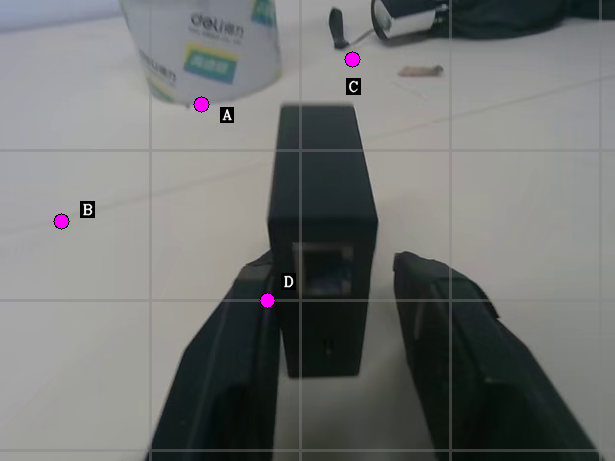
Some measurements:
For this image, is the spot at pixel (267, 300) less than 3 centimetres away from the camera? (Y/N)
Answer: N.
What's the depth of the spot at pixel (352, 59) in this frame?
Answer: Approximately 28.6 centimetres.
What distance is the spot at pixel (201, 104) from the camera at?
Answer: Approximately 24.1 centimetres.
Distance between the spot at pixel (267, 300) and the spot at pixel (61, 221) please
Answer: Approximately 13.4 centimetres.
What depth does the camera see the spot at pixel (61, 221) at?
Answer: Approximately 16.2 centimetres.
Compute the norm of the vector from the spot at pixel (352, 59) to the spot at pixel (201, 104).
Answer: Approximately 12.2 centimetres.
